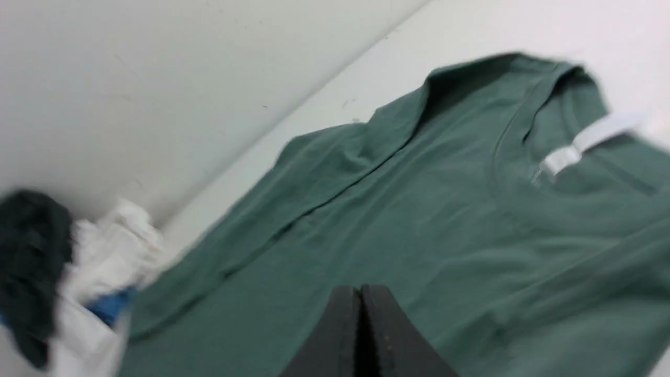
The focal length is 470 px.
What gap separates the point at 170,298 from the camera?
0.620m

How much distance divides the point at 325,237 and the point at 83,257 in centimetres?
52.1

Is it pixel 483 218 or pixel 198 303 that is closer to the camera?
pixel 483 218

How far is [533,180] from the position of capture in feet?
1.067

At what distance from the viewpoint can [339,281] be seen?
0.399 m

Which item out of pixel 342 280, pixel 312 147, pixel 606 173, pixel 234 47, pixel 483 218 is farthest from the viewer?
pixel 234 47

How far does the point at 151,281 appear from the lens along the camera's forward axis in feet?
2.209

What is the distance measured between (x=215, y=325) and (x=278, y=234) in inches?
4.49

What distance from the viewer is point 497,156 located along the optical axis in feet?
1.198

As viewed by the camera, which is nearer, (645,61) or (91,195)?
(645,61)

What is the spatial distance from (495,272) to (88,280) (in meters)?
0.683

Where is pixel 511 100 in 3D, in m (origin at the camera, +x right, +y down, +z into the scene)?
(0.139, -0.081, 0.398)

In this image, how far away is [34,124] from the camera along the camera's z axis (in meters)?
0.750

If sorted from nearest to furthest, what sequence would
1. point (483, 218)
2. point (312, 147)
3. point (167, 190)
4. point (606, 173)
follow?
1. point (606, 173)
2. point (483, 218)
3. point (312, 147)
4. point (167, 190)

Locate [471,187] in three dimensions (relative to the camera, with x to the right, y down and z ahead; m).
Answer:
(0.097, -0.007, 0.362)

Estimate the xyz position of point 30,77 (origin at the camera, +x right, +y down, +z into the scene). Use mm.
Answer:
(-468, -178, 709)

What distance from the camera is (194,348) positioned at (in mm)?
497

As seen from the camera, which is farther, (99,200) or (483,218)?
(99,200)

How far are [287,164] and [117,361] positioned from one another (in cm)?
36.2

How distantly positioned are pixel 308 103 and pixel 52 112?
0.397m

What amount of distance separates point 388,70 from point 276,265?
0.310 meters

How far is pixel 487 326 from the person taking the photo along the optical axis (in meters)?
0.278

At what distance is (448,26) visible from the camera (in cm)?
60.0
